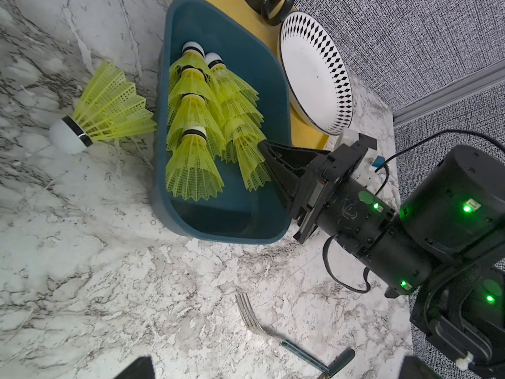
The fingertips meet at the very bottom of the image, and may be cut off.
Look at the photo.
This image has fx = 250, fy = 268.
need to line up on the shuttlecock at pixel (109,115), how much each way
left: 14.0 cm, up: 6.8 cm
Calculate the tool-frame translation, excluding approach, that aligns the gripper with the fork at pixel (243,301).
left: 3.5 cm, down: 13.6 cm
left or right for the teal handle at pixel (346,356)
right
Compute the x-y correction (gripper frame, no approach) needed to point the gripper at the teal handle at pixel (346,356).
right: 13.3 cm, down: 31.1 cm
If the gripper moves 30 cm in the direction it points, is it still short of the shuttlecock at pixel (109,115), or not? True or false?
false
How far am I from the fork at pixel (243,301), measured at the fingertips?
around 23.0 cm
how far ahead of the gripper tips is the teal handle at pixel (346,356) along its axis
around 24.2 cm
